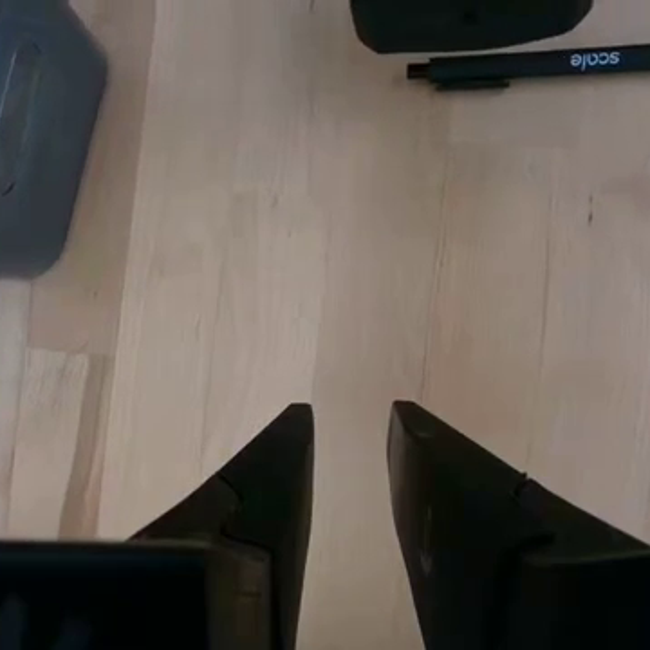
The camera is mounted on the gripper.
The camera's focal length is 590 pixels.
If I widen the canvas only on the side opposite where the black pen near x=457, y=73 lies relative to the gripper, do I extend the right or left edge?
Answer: left
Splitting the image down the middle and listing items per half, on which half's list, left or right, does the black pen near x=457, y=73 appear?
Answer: right
